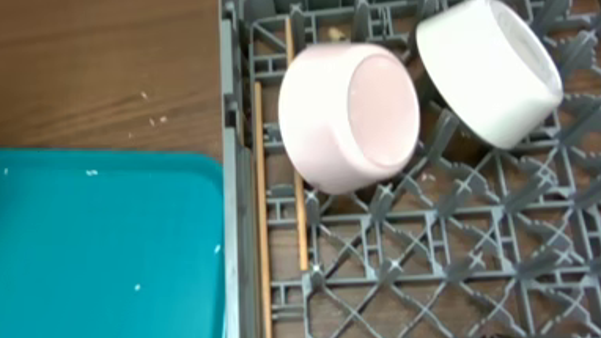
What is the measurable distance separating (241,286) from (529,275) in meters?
0.219

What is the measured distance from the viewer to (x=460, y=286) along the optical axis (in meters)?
0.416

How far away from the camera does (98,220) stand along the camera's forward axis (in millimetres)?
463

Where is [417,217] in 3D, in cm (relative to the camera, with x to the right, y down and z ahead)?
(9.4, 4.0, 43.6)

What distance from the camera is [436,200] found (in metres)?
0.448

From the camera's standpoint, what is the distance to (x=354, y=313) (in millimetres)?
412

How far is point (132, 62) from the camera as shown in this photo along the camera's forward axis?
1.717 feet

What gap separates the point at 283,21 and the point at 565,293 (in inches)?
13.12

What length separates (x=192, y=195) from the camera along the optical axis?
0.466 metres

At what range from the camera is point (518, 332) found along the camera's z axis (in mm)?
402

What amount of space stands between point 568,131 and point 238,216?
0.272 meters

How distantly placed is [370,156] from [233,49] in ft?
0.460

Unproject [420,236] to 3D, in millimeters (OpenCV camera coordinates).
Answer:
(95, 55, 426)

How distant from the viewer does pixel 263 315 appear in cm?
40.6

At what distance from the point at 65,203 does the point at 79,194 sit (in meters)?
0.016

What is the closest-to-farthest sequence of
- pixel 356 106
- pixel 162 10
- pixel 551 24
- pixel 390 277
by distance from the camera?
1. pixel 356 106
2. pixel 390 277
3. pixel 551 24
4. pixel 162 10

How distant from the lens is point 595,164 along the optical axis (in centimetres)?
43.8

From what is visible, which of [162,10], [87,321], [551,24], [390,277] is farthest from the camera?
[162,10]

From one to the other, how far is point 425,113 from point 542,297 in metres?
0.172

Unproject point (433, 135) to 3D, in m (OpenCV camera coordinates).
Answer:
(0.102, -0.026, 0.417)

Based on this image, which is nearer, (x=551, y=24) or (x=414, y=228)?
(x=414, y=228)

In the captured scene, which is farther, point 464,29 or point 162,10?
point 162,10
